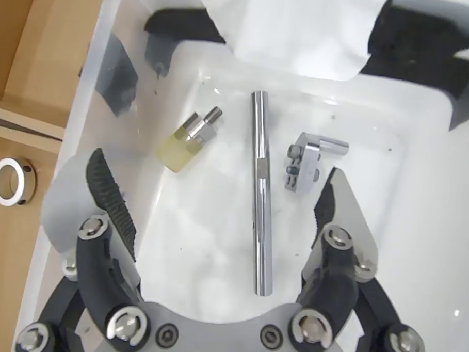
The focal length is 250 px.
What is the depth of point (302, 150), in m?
0.17
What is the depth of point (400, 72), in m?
0.13
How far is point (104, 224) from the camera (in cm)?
8.7
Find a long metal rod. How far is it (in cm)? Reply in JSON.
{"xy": [262, 241], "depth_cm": 18.5}
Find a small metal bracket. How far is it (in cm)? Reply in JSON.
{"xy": [303, 171], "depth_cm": 16.2}
